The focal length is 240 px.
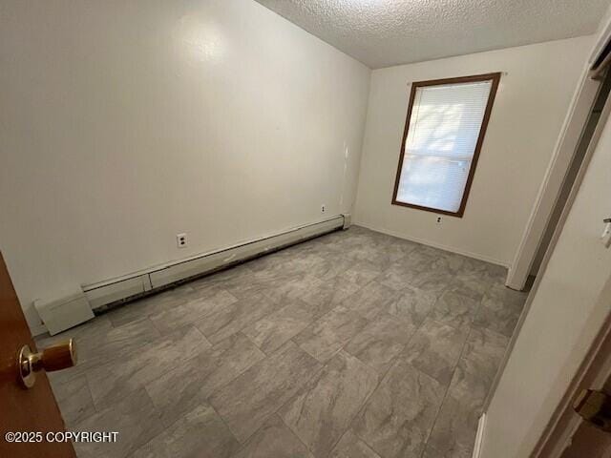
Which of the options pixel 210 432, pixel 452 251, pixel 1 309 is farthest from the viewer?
pixel 452 251

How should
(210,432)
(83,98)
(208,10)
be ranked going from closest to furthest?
(210,432), (83,98), (208,10)

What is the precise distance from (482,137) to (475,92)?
55 cm

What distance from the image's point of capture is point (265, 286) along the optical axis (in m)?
2.26

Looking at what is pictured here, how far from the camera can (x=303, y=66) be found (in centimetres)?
273

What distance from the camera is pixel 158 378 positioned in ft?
4.38

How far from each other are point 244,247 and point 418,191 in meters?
2.62

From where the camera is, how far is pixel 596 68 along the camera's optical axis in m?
1.83

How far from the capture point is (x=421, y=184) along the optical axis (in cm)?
352

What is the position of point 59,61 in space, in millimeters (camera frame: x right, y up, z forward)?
(-1420, 968, 1398)

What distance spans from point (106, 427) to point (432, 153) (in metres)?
3.98

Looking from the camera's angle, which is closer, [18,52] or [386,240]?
[18,52]

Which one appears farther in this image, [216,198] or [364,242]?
[364,242]

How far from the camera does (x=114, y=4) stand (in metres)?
1.51

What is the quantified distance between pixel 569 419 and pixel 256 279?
218cm

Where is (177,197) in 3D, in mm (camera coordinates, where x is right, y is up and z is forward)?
(-1105, 275, 2084)

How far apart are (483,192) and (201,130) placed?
10.9 ft

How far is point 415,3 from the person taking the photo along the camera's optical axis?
78.9 inches

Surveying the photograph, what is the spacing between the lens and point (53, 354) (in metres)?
0.44

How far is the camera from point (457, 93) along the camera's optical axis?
303 cm

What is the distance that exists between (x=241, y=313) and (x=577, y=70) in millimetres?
3887

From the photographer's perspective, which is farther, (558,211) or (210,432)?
(558,211)

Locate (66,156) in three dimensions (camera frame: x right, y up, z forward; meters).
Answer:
(-1.50, 0.46, 1.51)
